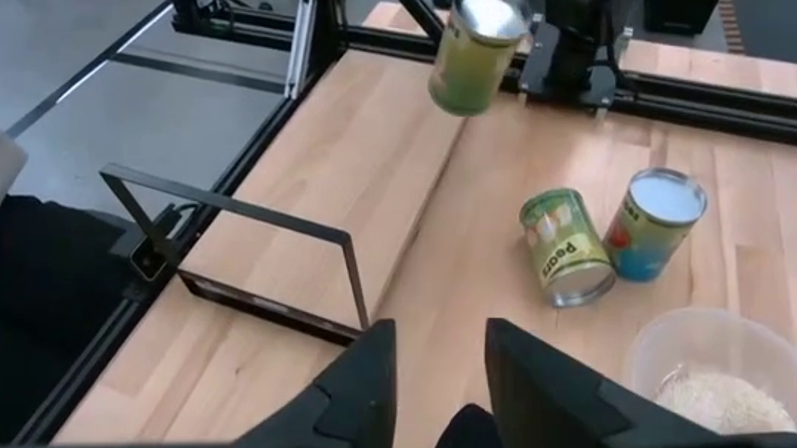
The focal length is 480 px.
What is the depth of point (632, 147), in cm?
61.0
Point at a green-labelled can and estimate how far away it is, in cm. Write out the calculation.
Location: (469, 77)
Edges: (441, 42), (508, 62)
Size in the image = √((508 − 441)² + (62 − 42)²) = 70 px
Real size ≈ 6.1 cm
Depth = focal length × real size ÷ size in the image = 480 × 6.1 ÷ 70 = 41.8 cm
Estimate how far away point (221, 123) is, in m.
1.89
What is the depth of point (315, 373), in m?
0.44
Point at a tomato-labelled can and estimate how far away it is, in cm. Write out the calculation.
Location: (663, 206)
Edges: (623, 204), (679, 244)
Size in the image = √((679 − 623)² + (244 − 204)²) = 69 px
Real size ≈ 6.2 cm
Depth = focal length × real size ÷ size in the image = 480 × 6.2 ÷ 69 = 43.1 cm
